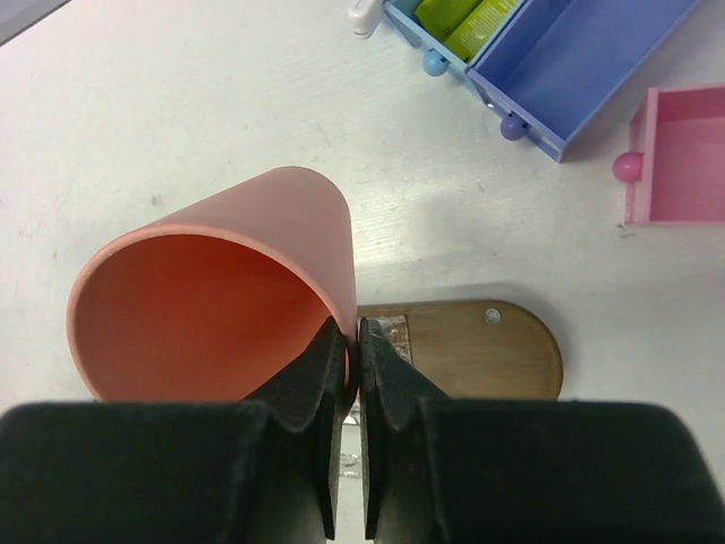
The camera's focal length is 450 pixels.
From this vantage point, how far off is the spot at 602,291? 319 millimeters
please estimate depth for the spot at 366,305 394 millimeters
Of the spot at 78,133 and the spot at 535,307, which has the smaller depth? the spot at 535,307
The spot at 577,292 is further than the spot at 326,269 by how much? 197 millimeters
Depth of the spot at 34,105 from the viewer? 560 millimeters
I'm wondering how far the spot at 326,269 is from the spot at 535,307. 255 millimeters
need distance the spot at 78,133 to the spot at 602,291 584 millimeters
